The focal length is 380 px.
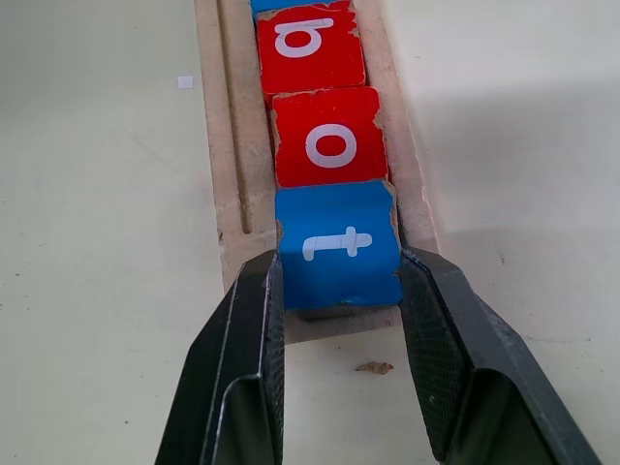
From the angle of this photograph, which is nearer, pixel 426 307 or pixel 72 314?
pixel 426 307

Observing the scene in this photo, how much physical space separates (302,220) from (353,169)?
0.81 inches

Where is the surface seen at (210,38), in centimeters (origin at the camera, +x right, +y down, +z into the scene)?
(-3.2, -6.5, 12.7)

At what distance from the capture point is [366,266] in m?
0.092

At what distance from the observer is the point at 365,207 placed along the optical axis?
0.097m

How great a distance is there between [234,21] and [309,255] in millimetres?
87

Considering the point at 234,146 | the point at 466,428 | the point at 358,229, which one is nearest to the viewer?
the point at 466,428

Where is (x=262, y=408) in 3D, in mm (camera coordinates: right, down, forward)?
(-7, 28, 61)

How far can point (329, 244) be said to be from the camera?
9.4cm

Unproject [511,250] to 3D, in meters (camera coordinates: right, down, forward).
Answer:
(0.061, 0.005, 0.113)

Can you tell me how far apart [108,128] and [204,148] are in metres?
0.035

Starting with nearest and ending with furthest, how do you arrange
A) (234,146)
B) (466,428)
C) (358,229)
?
(466,428)
(358,229)
(234,146)

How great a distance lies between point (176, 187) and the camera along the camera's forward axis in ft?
0.397

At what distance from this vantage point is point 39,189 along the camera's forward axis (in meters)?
0.124

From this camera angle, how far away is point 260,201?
11.3 cm

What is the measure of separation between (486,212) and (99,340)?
122 millimetres

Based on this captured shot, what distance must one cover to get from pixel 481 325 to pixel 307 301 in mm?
41

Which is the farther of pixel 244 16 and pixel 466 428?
pixel 244 16

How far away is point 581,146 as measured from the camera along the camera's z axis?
120mm

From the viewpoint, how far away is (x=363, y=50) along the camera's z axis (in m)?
0.124

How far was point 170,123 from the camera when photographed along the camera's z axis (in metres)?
0.126

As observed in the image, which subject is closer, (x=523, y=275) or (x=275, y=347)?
(x=275, y=347)

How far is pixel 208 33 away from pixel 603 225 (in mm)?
139
